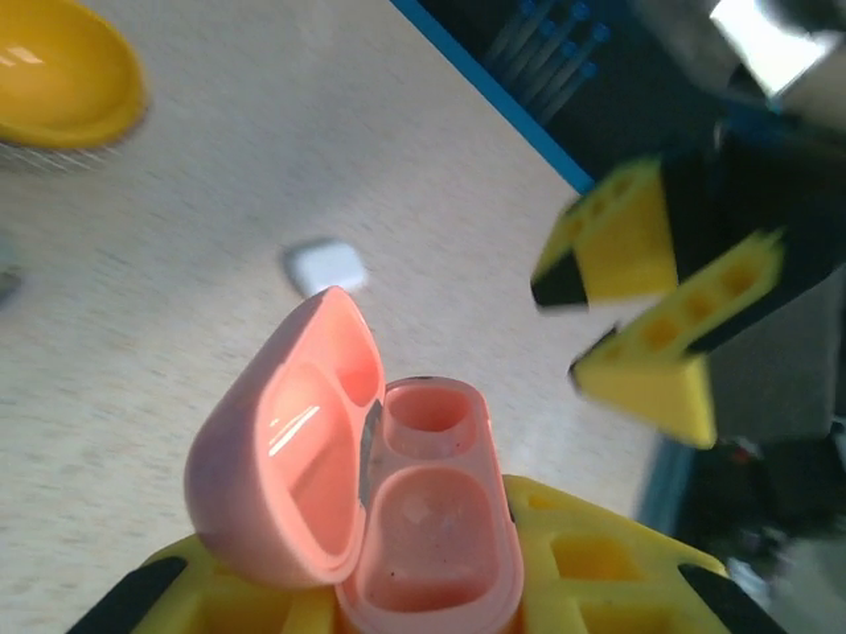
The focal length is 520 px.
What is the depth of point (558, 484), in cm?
44.0
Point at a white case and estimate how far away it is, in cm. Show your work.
Pixel: (324, 268)
Opposite edges: (283, 271), (363, 262)
Span in pixels = √((363 - 283)² + (271 - 262)²) = 81 px
Physical span ≈ 6.4 cm
Depth = focal length × physical span / span in pixels = 520 × 6.4 / 81 = 41.1 cm
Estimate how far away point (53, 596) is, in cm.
25.5
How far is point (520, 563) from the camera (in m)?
0.061
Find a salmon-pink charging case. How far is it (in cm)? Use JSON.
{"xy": [430, 530], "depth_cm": 6.8}
